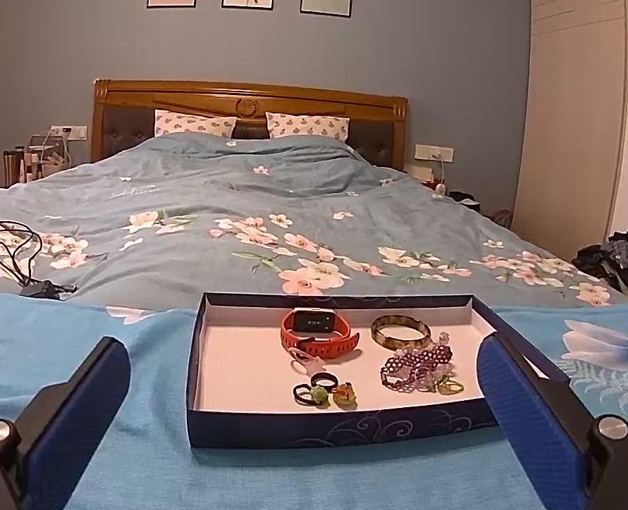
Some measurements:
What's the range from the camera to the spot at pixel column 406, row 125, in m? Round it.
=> Estimated at 2.45 m.
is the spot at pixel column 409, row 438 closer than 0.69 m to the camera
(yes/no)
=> yes
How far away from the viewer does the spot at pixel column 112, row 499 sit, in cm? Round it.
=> 20 cm or so.
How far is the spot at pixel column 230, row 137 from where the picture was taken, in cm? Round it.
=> 219 cm, roughly.
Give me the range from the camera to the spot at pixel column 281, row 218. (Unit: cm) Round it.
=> Looks like 108 cm.
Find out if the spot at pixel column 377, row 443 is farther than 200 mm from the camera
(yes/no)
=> yes
